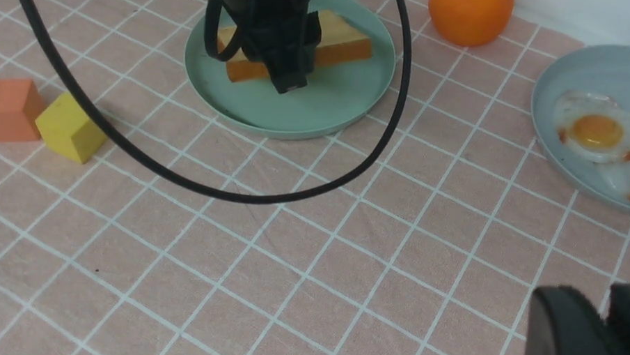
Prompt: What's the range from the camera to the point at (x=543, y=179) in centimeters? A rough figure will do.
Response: 51 centimetres.

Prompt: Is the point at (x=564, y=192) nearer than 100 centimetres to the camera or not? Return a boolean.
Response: True

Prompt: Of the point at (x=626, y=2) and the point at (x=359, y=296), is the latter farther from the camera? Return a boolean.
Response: False

